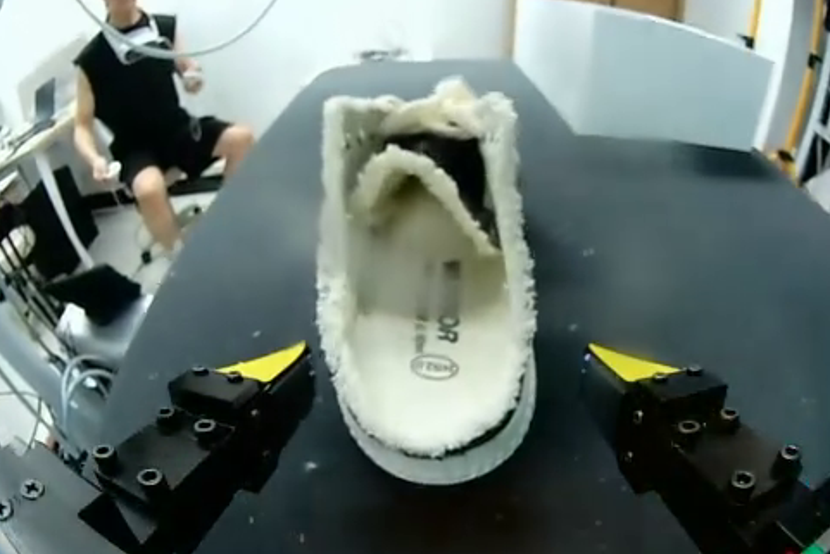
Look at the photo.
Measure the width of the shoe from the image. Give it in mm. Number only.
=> 80
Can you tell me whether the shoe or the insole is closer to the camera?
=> insole
